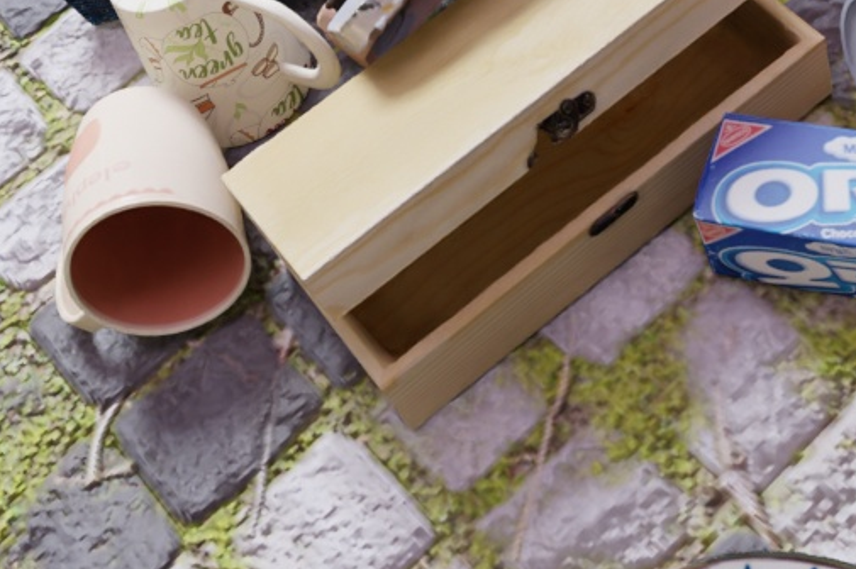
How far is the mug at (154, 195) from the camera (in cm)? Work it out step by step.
Opposite edges: (152, 86), (152, 336)
Real span ≈ 12.0 cm
Span in pixels = 336 − 86 = 250 px
Focal length ≈ 1560 px
Distance = focal length × real span / span in pixels = 1560 × 12.0 / 250 = 74.9 cm
